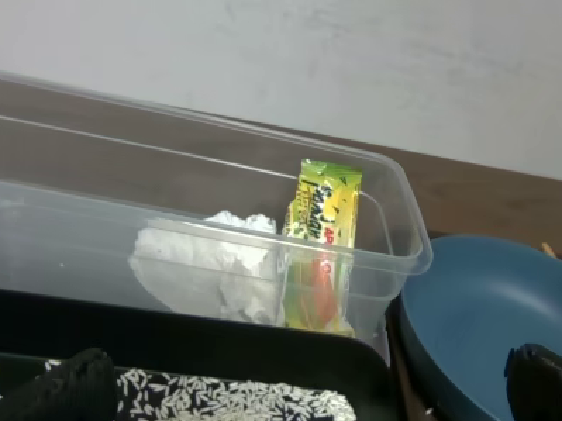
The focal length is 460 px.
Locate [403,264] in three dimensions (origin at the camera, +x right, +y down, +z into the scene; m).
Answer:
(0.065, 0.028, 0.240)

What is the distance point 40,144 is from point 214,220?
14.0cm

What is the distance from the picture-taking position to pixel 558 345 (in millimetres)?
346

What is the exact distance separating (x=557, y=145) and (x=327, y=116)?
0.332m

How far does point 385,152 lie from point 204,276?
0.412 m

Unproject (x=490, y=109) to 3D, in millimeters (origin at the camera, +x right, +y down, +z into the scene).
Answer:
(280, -136, 592)

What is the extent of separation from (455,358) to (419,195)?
0.241m

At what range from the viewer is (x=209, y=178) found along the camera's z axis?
361mm

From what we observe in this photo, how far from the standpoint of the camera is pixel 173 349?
266 millimetres

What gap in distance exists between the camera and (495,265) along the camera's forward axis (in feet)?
1.238

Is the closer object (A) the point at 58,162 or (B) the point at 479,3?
(A) the point at 58,162

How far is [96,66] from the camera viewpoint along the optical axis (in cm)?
55.9

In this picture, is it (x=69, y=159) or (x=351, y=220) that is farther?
(x=69, y=159)

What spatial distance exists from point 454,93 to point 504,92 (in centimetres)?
6.8

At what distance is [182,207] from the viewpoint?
1.246ft

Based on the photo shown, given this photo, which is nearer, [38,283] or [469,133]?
[38,283]

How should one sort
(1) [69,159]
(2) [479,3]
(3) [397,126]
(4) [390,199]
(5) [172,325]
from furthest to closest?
(3) [397,126] → (2) [479,3] → (1) [69,159] → (4) [390,199] → (5) [172,325]

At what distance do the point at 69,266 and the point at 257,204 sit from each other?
0.156 meters

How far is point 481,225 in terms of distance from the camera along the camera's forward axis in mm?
495

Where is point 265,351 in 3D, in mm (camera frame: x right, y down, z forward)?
(-9, 83, 270)

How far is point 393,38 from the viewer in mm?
543

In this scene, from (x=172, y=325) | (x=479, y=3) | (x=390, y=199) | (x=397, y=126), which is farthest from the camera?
(x=397, y=126)

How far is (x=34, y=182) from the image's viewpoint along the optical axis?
36.8cm
